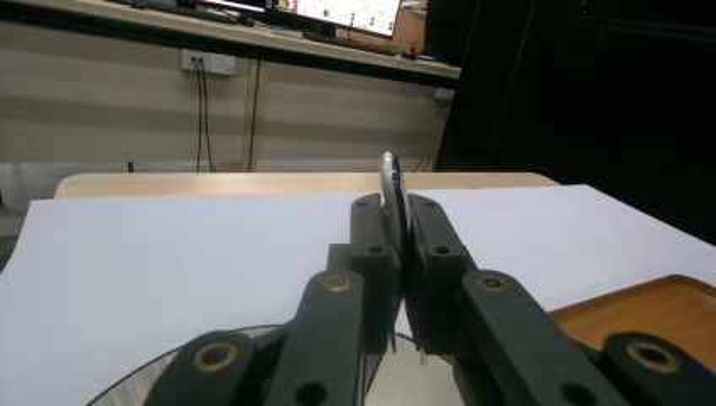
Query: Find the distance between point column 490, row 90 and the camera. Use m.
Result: Looks like 1.454 m.
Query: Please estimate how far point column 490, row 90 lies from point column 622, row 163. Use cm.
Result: About 53.1 cm, straight-line.
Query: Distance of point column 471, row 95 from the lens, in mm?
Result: Its depth is about 1446 mm.
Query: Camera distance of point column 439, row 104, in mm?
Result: Approximately 1858 mm.
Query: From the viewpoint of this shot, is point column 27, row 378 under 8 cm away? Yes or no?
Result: no
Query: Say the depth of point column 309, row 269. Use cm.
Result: Roughly 29.6 cm.
